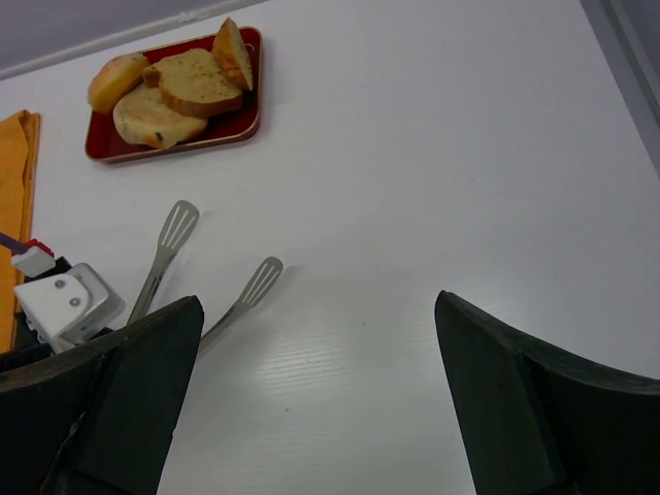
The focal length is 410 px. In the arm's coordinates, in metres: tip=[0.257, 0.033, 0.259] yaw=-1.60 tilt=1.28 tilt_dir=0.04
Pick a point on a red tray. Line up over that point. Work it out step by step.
Red tray: pixel (237, 126)
Where the gripper would land: (390, 371)
Offset right in the image: about -0.159 m
Offset up in the image: about 0.281 m
Image right, in the arm's axes = (cos(yaw), sin(yaw)) = (cos(-1.60), sin(-1.60)) = (-0.029, -1.000)
Image up, in the arm's axes = (-sin(yaw), cos(yaw)) = (1.000, -0.029)
Move = offset right * image right + offset up * image up = -0.159 * (-0.029, -1.000) + 0.281 * (1.000, -0.029) = (0.286, 0.151) m
New position = tip + move = (0.257, 0.033) + (0.286, 0.151) = (0.543, 0.184) m
Distance to move = sqrt(0.286^2 + 0.151^2) = 0.323 m
Lined up before the move (within 0.02 m)? 0.323 >= 0.02, so no
